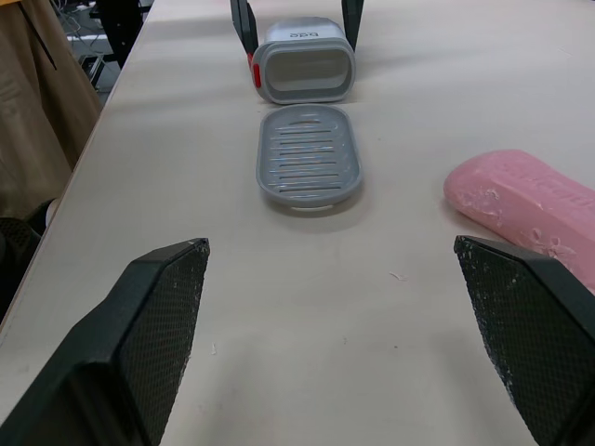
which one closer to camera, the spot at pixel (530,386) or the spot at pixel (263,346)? The spot at pixel (530,386)
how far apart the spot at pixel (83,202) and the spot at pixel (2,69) Approx. 20.2 inches
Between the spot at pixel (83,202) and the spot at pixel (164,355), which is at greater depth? The spot at pixel (83,202)
